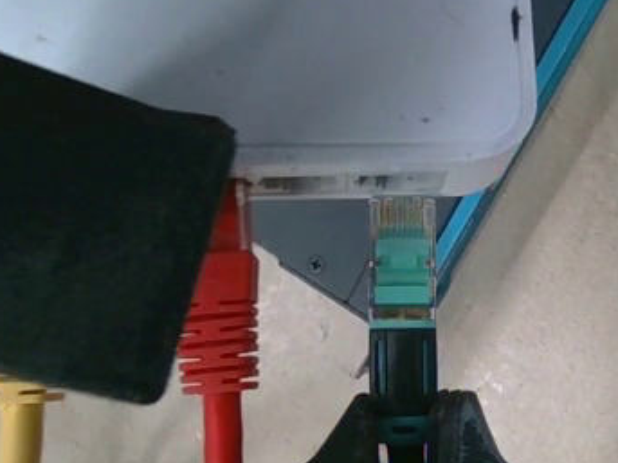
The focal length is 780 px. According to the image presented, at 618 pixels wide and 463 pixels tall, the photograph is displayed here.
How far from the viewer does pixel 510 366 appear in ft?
0.883

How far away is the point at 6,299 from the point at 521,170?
227 millimetres

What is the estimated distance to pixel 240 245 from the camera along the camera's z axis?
4.89 inches

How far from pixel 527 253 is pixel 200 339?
0.170 metres

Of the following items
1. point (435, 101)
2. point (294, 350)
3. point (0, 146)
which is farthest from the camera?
point (294, 350)

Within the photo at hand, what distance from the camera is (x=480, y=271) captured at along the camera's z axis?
271 mm

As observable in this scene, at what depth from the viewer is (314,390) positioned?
0.301m

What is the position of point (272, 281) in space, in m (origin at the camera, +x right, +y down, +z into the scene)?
(-0.012, 0.020, 0.304)

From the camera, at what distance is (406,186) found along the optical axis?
0.409 feet

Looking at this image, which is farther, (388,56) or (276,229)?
(276,229)

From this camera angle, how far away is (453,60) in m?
0.120

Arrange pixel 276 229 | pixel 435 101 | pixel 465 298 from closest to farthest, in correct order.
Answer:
pixel 435 101 → pixel 276 229 → pixel 465 298

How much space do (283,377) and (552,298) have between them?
109mm

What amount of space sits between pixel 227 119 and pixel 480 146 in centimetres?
3.8

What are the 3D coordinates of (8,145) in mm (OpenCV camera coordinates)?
(-20, -6, 59)

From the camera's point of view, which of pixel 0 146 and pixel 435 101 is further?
pixel 435 101

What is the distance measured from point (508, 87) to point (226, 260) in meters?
0.051

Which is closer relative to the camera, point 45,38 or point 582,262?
point 45,38

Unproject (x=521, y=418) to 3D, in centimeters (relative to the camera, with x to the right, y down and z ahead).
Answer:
(7.7, 6.8, 26.9)

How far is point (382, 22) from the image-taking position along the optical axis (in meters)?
0.122

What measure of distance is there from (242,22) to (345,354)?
189 mm

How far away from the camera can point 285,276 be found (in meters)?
0.302

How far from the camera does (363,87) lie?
0.395ft
